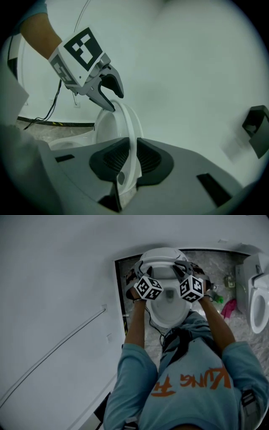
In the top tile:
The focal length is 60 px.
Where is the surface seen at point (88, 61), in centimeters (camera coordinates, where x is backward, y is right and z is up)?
(-7.9, -7.6, 7.5)

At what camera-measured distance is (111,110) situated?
0.581ft

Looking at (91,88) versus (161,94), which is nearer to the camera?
(91,88)

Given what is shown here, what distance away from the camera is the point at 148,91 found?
1.674ft

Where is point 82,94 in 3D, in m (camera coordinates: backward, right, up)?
(-0.108, -0.105, 0.024)

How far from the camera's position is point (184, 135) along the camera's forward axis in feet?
0.94

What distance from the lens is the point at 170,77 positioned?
1.195 ft

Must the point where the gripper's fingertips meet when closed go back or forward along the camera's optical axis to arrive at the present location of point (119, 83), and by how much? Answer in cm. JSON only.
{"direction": "forward", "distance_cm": 8.9}

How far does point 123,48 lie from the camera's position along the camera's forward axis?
0.61 metres

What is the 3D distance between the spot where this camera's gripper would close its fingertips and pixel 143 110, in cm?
45.7

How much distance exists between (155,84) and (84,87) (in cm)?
45.5

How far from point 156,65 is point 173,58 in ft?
0.47

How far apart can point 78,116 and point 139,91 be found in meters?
1.00

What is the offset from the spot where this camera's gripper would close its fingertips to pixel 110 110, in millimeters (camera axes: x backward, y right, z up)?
(-70, -61, 40)

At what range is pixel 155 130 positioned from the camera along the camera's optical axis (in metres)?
0.44

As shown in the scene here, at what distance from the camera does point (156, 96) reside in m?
0.45

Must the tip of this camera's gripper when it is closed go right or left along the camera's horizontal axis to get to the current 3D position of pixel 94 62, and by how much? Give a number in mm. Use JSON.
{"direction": "left", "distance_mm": 63}

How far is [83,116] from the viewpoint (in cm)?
85.4

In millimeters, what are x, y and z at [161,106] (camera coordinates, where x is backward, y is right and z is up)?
(-417, 188, -6)

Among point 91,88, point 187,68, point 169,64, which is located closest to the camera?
point 91,88

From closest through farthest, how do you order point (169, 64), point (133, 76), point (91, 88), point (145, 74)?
point (91, 88), point (169, 64), point (145, 74), point (133, 76)

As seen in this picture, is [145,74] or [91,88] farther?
[145,74]

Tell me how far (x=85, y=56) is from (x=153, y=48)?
64.9 cm

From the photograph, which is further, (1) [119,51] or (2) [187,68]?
(1) [119,51]

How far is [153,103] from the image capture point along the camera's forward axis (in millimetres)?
474

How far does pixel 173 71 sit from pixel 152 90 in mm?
202

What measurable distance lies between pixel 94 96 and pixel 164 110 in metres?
0.40
